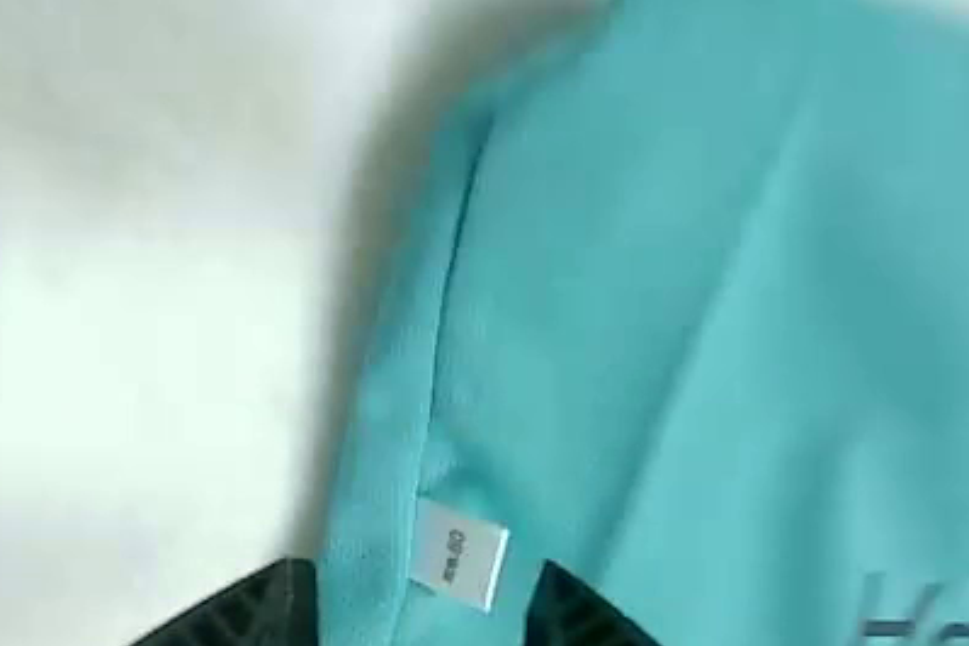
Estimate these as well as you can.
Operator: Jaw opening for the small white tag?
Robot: 1.4 centimeters
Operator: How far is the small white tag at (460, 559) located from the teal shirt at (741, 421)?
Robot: 4.6 centimeters
